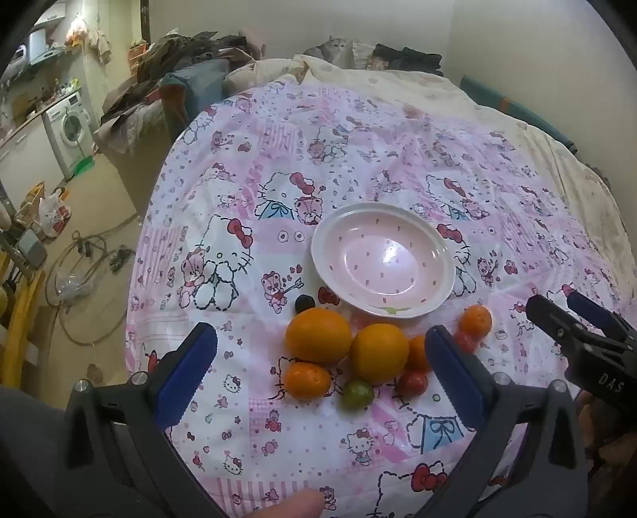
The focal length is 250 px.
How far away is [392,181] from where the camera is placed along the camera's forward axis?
44.9 cm

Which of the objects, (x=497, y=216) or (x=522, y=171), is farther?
(x=522, y=171)

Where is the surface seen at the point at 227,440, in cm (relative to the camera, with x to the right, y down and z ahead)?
(-8.3, 16.5, 16.2)

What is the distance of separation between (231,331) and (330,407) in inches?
4.99

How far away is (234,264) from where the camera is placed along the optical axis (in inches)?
10.97

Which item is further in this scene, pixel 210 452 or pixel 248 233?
pixel 248 233

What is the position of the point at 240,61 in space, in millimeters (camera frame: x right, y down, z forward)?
(-302, -739, 680)

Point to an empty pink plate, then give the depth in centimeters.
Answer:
[383, 259], 33.9 centimeters

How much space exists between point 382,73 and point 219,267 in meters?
1.415

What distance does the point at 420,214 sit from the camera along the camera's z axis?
0.394m

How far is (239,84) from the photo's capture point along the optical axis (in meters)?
0.657

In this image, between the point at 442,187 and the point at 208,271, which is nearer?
the point at 208,271

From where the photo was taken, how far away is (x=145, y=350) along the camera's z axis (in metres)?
0.222

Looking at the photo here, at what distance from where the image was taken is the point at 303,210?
37.7 cm

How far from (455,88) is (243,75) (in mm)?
1117

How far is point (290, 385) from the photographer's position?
19.8cm

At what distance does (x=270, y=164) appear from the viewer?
45.0cm

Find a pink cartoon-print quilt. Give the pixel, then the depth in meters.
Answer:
[358,159], 0.477 meters

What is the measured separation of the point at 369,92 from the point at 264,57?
71.3 centimetres
